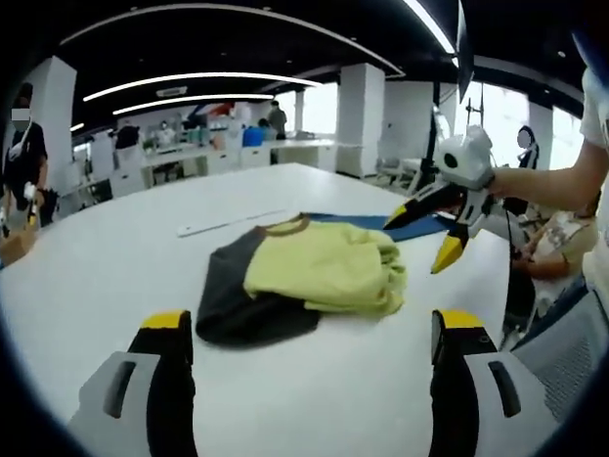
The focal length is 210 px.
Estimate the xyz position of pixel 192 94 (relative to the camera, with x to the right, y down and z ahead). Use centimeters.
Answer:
(-320.6, -374.6, 430.1)

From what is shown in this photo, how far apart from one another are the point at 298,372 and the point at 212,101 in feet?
22.433

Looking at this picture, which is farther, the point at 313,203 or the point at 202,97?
the point at 202,97

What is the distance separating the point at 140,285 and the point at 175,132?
614.5cm

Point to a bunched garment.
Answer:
[307, 277]

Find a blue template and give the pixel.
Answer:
(424, 225)

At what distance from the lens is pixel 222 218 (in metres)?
0.509

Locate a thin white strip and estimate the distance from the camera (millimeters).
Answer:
[229,223], 486 millimeters

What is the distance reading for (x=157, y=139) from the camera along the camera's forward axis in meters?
4.296

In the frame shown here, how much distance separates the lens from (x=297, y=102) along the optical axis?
5.215 meters

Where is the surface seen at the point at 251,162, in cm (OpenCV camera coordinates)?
(-63.4, -78.0, 233.9)

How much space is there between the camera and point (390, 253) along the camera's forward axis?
0.335 meters

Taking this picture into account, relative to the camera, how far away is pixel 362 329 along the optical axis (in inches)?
9.20

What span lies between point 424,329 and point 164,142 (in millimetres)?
6352

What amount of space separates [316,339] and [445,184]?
11.05 inches

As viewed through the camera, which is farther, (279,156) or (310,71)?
(310,71)

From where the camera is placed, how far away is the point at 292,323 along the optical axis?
24.0cm

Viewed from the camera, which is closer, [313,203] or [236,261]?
[236,261]

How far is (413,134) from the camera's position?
361.4cm

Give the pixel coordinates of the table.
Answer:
[96, 279]

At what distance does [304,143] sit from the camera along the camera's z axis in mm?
2993
